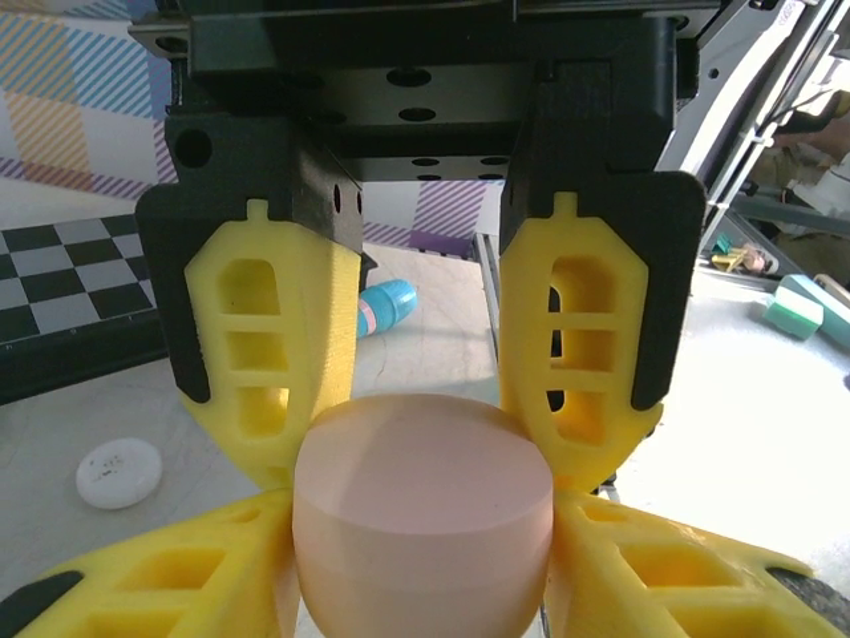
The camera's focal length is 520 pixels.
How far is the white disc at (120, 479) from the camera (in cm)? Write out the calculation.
True span: about 4.6 cm
Edge pixels: (108, 441), (129, 506)
Apparent span = sqrt((129 - 108)^2 + (506 - 441)^2) = 68 px
Distance = focal length * true span / apparent span = 520 * 4.6 / 68 = 35.2 cm
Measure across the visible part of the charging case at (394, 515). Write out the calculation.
True span: about 3.6 cm
Edge pixels: (292, 515), (551, 515)
Apparent span = 551 - 292 = 259 px
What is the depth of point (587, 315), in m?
0.08
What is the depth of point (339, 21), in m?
0.07
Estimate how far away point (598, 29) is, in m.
0.07
